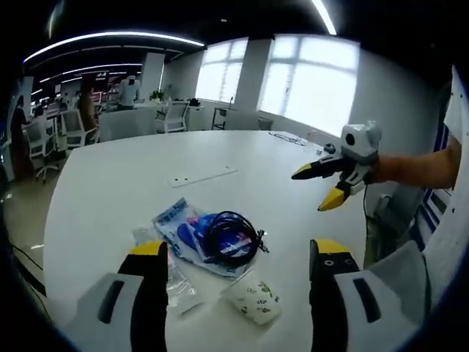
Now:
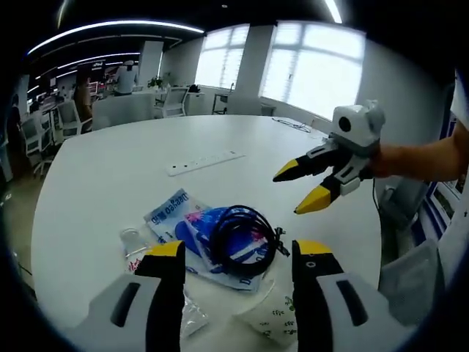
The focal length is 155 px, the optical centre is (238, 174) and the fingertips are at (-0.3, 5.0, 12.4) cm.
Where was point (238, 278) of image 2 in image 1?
[225, 267]
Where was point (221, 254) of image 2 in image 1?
[213, 248]
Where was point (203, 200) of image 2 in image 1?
[201, 207]
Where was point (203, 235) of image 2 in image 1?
[199, 233]
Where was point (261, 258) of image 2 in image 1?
[244, 253]
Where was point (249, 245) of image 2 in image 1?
[236, 243]
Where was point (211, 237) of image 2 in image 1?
[205, 235]
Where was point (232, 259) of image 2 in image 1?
[222, 253]
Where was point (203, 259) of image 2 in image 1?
[198, 252]
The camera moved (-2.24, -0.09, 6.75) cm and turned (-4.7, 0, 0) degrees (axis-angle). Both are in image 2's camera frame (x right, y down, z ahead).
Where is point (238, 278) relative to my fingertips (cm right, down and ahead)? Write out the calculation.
Same point in image 1: (225, 267)
Lens distortion: noticeable, but triangulation still works here
Without the rotation = (225, 267) rotated by (4.7, 0, 0) degrees = (226, 250)
Shift in y = 250 - 278 = -28 px
Pixels from centre = 250 - 174 = 76 px
Depth = (focal length * move down - pixels from centre * move ahead) / shift = (155 * (-0.09) - 76 * 6.75) / (-28) = (-13.95 - 513) / (-28) = -526.95 / (-28) = 18.8 cm
Right of the camera: about -0.1 cm
Down from the camera: about 15.0 cm
Offset = (right, down, depth) - fingertips = (-0.1, 15.0, 18.8) - (-0.3, 5.0, 12.4) = (0.2, 10.0, 6.4) cm
Between the fingers? no
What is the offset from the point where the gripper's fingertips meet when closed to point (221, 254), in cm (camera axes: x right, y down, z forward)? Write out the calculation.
Same point in image 1: (213, 248)
Lens distortion: small
Without the rotation = (213, 248) rotated by (4.7, 0, 0) degrees = (214, 233)
Shift in y = 233 - 254 = -21 px
Pixels from centre = 233 - 174 = 59 px
Depth = (focal length * move down - pixels from centre * move ahead) / shift = (155 * (-0.09) - 59 * 6.75) / (-21) = (-13.95 - 398.25) / (-21) = -412.2 / (-21) = 19.6 cm
Right of the camera: about -2.4 cm
Down from the camera: about 11.1 cm
Offset = (right, down, depth) - fingertips = (-2.4, 11.1, 19.6) - (-0.3, 5.0, 12.4) = (-2.1, 6.1, 7.2) cm
Between the fingers? no
